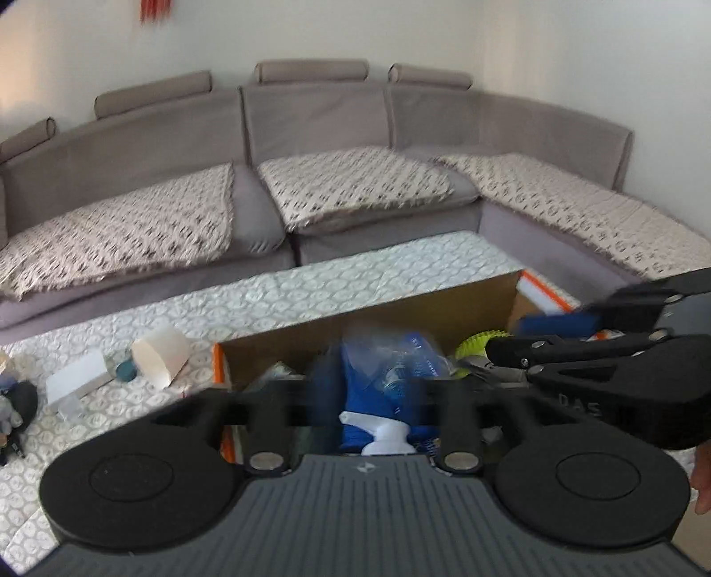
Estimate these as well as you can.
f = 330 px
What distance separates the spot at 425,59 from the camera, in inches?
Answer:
61.2 in, roughly.
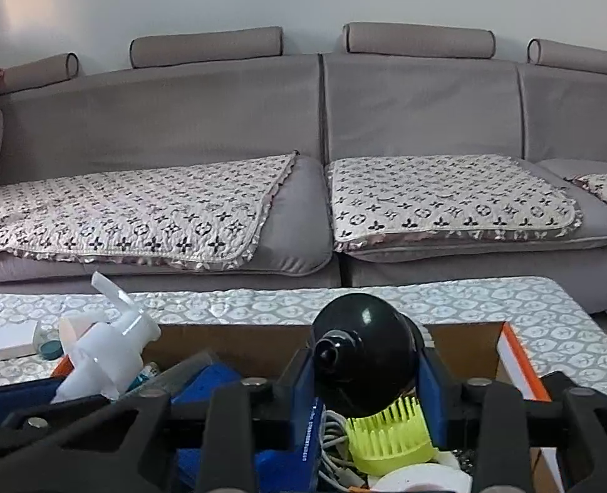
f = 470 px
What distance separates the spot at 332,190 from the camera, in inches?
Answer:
45.6 in, roughly.
